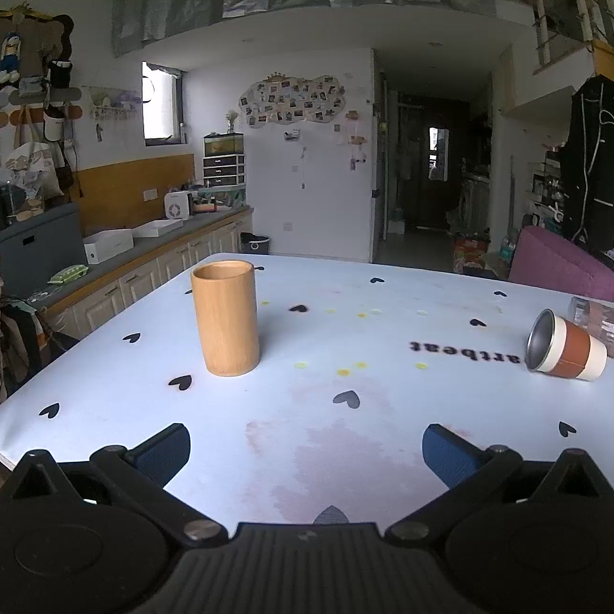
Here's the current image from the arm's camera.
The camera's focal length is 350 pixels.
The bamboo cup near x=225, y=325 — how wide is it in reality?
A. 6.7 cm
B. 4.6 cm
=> A
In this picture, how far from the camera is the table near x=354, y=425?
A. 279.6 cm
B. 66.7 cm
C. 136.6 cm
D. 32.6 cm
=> D
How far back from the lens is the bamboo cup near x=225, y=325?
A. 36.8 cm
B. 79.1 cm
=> A
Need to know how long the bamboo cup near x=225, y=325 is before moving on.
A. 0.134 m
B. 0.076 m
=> A
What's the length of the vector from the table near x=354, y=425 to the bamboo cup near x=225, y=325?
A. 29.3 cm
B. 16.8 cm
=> B
